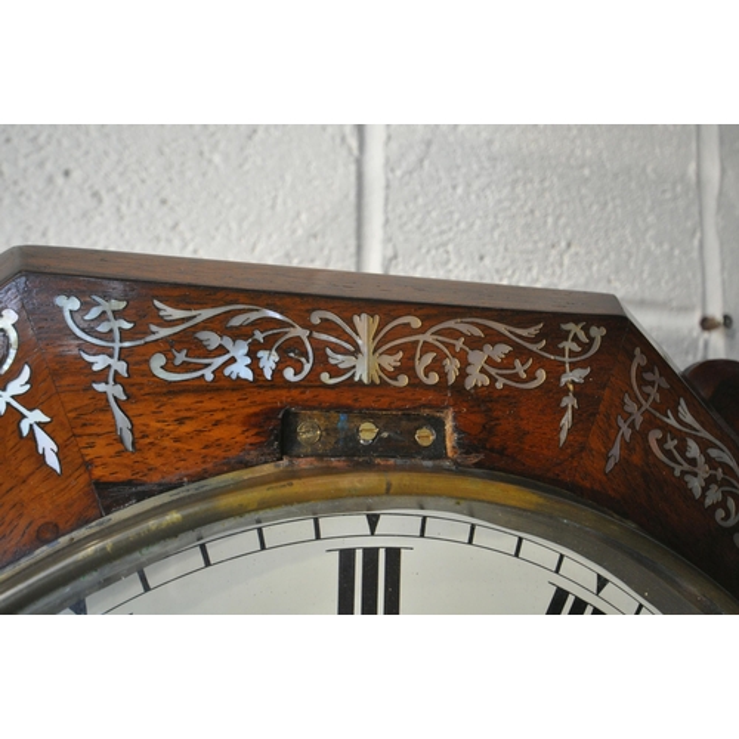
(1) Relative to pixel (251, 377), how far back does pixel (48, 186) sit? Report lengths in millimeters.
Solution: The gap is 85 mm.
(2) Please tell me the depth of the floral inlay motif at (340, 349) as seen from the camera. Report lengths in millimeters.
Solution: Approximately 350 mm.
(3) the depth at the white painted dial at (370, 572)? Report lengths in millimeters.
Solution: The depth is 357 mm.
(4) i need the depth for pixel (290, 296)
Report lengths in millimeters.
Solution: Depth: 345 mm.
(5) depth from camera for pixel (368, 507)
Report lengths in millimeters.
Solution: Around 350 mm.
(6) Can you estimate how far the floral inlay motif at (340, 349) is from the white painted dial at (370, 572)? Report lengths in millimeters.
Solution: 72 mm or so.
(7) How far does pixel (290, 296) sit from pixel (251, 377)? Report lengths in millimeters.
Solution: About 28 mm, straight-line.
